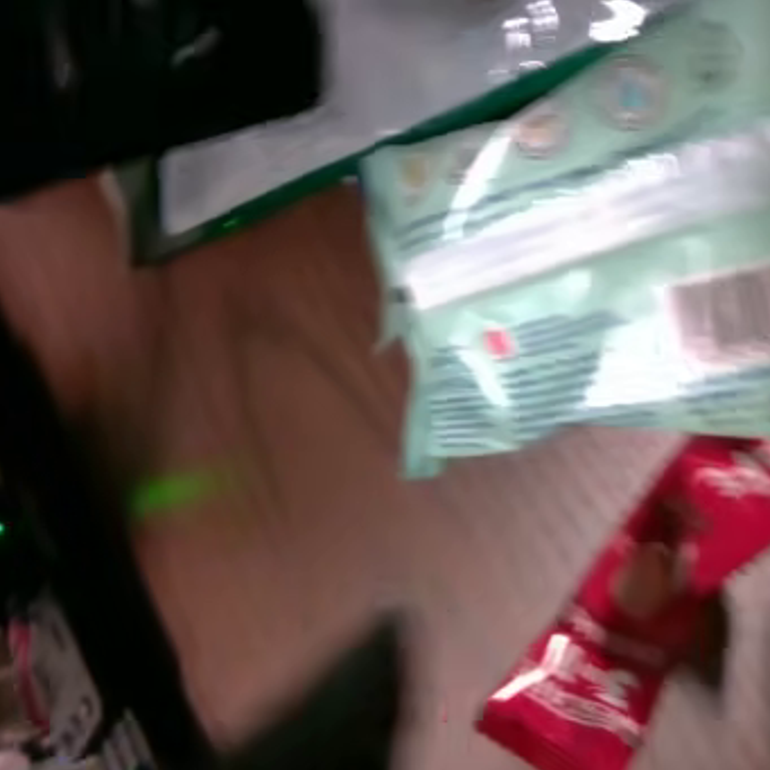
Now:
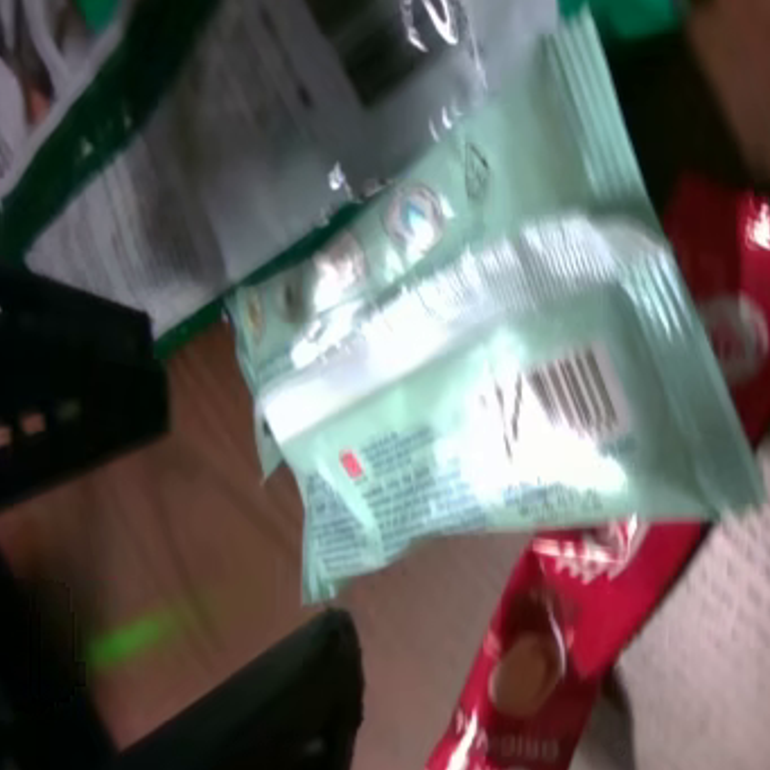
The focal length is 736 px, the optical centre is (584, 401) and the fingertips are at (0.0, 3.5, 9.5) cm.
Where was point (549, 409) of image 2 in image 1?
[755, 312]
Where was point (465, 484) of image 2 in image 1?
[635, 375]
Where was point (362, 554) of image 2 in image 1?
[486, 434]
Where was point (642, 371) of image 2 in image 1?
out of view
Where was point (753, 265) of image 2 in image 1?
out of view
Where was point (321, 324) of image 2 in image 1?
[495, 193]
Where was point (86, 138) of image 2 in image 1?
out of view
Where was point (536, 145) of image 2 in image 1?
out of view
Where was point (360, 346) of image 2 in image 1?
[545, 220]
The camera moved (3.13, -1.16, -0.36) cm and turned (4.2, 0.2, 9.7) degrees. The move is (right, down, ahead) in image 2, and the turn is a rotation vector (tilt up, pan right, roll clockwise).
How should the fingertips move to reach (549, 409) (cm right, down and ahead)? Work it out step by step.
Match in image 1: (755, 312)
Lens distortion: small
Corrected for the turn = (755, 312) rotated by (-4.2, -0.2, -9.7) degrees = (738, 339)
Shift in x = 738 - 549 = 189 px
Pixels from centre = 738 - 584 = 154 px
Depth = (focal length * move right - pixels from centre * move ahead) / shift = (736 * 3.13 - 154 * (-0.36)) / 189 = (2303.68 - (-55.44)) / 189 = 2359.12 / 189 = 12.5 cm
Right of the camera = (x - centre x) * depth / focal length = (549 - 584) * 12.5 / 736 = -0.6 cm
Down from the camera = (y - centre y) * depth / focal length = (409 - 401) * 12.5 / 736 = 0.1 cm
Offset = (right, down, depth) - fingertips = (-0.6, 0.1, 12.5) - (0.0, 3.5, 9.5) = (-0.6, -3.4, 3.0) cm
Between the fingers? no
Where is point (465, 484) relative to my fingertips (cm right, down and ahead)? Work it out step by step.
Match in image 1: (635, 375)
Lens distortion: small
Corrected for the turn = (635, 375) rotated by (-4.2, -0.2, -9.7) degrees = (632, 421)
Shift in x = 632 - 465 = 167 px
Pixels from centre = 632 - 584 = 48 px
Depth = (focal length * move right - pixels from centre * move ahead) / shift = (736 * 3.13 - 48 * (-0.36)) / 167 = (2303.68 - (-17.28)) / 167 = 2320.96 / 167 = 13.9 cm
Right of the camera = (x - centre x) * depth / focal length = (465 - 584) * 13.9 / 736 = -2.2 cm
Down from the camera = (y - centre y) * depth / focal length = (484 - 401) * 13.9 / 736 = 1.6 cm
Offset = (right, down, depth) - fingertips = (-2.2, 1.6, 13.9) - (0.0, 3.5, 9.5) = (-2.2, -1.9, 4.4) cm
Between the fingers? no
